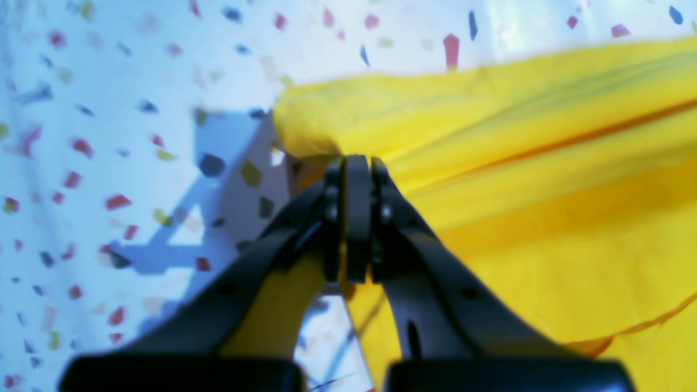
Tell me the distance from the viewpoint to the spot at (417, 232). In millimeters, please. 86
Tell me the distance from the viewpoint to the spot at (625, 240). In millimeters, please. 163
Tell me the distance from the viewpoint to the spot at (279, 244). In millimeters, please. 78
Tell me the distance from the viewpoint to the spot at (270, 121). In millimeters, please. 172
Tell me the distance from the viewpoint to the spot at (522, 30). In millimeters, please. 169
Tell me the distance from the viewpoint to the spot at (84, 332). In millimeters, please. 172
